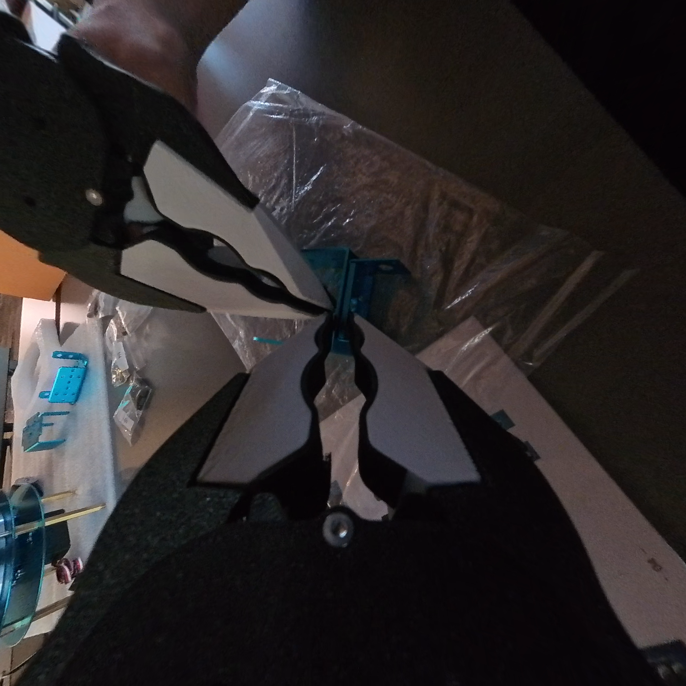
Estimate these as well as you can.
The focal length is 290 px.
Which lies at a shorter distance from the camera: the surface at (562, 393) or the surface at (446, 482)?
surface at (446, 482)

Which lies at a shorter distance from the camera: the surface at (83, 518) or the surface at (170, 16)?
surface at (170, 16)

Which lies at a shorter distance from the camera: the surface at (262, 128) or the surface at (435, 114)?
surface at (435, 114)

